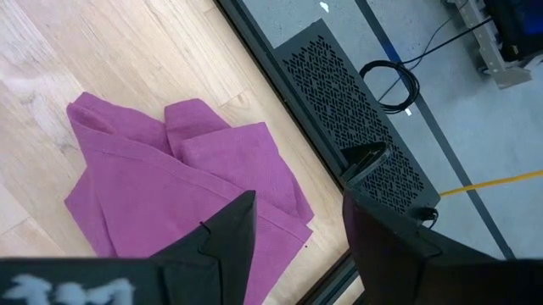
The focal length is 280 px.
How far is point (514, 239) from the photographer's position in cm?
170.6

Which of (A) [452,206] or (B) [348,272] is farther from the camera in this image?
(A) [452,206]

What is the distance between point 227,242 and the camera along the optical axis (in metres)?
0.064

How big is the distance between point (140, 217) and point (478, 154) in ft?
6.459

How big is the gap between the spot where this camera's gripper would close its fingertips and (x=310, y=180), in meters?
0.211

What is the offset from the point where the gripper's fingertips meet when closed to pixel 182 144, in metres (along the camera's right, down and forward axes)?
(-0.089, -0.028, 0.131)

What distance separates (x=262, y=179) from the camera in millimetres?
265

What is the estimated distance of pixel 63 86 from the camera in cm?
24.2

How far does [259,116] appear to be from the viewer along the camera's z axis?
303mm

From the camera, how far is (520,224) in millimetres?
1738

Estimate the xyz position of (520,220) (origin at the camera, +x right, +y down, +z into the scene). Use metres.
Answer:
(1.585, 0.423, 1.740)

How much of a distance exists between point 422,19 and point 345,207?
1.884m

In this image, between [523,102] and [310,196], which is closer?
[310,196]

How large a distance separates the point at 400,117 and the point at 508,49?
800 millimetres

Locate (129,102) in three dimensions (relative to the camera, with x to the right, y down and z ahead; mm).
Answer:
(-136, -49, 259)

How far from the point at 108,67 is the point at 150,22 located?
62 mm

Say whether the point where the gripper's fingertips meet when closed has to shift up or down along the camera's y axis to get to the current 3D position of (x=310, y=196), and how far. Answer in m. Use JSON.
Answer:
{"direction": "down", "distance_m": 0.030}

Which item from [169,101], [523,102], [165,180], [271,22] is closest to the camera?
[165,180]

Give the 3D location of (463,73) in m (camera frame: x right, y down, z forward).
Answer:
(1.173, -0.502, 1.671)

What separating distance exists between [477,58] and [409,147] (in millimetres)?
841

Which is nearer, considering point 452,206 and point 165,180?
point 165,180

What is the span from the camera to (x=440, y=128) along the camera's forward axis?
1.564m

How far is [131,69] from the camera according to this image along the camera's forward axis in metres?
0.262

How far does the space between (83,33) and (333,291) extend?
36.4cm

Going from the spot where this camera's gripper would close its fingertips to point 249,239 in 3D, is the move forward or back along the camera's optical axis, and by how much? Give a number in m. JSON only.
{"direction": "back", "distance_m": 0.022}

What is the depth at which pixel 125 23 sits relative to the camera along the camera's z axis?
0.264 meters

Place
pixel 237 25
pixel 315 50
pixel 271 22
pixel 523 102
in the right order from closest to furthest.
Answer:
pixel 237 25 → pixel 315 50 → pixel 271 22 → pixel 523 102
